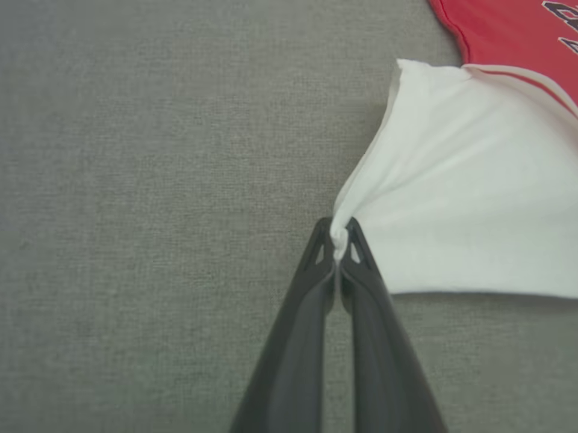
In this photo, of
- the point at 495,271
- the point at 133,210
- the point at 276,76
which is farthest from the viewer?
the point at 276,76

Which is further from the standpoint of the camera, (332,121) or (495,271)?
(332,121)

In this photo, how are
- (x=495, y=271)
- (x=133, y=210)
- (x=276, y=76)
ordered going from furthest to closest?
(x=276, y=76)
(x=133, y=210)
(x=495, y=271)

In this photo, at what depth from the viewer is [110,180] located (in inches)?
6.61

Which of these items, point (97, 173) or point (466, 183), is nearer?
point (466, 183)

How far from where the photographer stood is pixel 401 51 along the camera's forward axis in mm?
198

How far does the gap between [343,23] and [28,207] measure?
0.230 m

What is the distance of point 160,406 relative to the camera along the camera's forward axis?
0.133 meters

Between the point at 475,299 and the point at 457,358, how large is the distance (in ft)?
0.100

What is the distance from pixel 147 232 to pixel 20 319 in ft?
0.218

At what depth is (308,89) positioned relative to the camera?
0.185 m

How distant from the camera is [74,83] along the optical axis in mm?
196

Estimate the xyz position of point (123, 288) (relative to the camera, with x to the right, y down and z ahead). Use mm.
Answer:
(-77, 34, 148)

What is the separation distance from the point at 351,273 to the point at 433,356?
9.3 cm

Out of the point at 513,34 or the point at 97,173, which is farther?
the point at 513,34

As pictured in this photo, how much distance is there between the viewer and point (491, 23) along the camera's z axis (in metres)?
0.207

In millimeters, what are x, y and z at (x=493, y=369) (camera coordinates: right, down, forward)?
(99, 75, 132)

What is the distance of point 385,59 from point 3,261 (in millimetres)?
248

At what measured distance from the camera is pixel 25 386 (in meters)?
0.137

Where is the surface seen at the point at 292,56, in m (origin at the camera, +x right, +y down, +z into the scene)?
(0.002, -0.110, 0.197)

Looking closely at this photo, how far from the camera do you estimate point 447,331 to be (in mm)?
137

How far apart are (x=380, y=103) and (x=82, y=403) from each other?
217 mm

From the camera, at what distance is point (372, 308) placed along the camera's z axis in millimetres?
68
